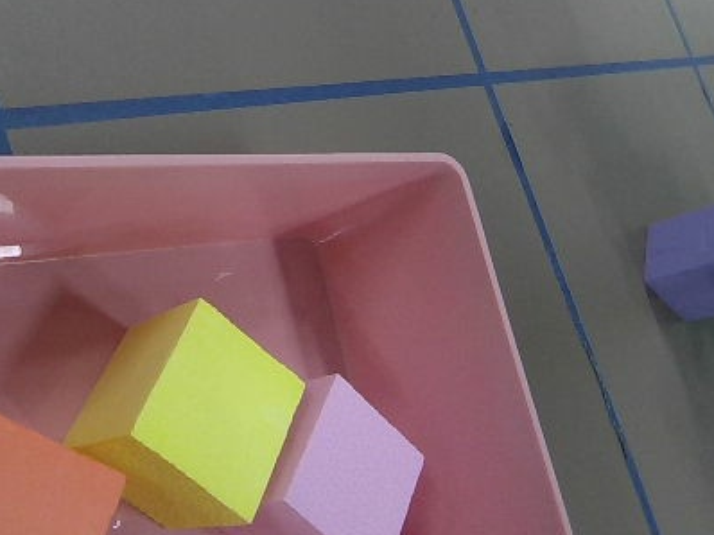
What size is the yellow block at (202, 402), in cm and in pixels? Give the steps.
Real size: about 8.3 cm
Edge pixels: (141, 508), (243, 333)
Size in pixels = sqrt((243 - 141)^2 + (508 - 333)^2) = 203 px
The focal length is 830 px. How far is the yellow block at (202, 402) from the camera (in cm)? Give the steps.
Depth = focal length * real size / size in pixels = 830 * 8.3 / 203 = 33.9 cm
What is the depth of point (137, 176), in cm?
29.4
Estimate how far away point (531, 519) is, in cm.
37.4
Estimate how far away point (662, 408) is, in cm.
63.5
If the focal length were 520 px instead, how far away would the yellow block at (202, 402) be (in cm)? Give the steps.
Depth = focal length * real size / size in pixels = 520 * 8.3 / 203 = 21.3 cm
